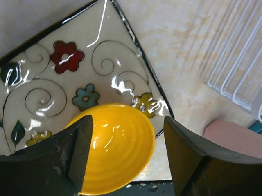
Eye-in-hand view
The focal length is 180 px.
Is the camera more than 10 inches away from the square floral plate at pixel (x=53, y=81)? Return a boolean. False
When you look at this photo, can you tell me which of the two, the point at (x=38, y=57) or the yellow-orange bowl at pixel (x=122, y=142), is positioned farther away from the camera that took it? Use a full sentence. Seen from the camera, of the point at (x=38, y=57) and the yellow-orange bowl at pixel (x=122, y=142) the further one is the yellow-orange bowl at pixel (x=122, y=142).
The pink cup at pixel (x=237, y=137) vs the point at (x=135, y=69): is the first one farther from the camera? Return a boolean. True
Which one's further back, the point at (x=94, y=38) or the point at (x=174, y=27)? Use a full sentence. Looking at the point at (x=94, y=38) and the point at (x=174, y=27), the one further back is the point at (x=174, y=27).
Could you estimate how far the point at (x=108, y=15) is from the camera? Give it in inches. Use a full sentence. From where the picture was taken, the point at (x=108, y=15) is about 7.7 inches away.
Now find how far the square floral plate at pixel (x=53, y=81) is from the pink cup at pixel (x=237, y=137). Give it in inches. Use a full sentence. A string stretched from the pink cup at pixel (x=237, y=137) to the square floral plate at pixel (x=53, y=81) would measure 11.9 inches.
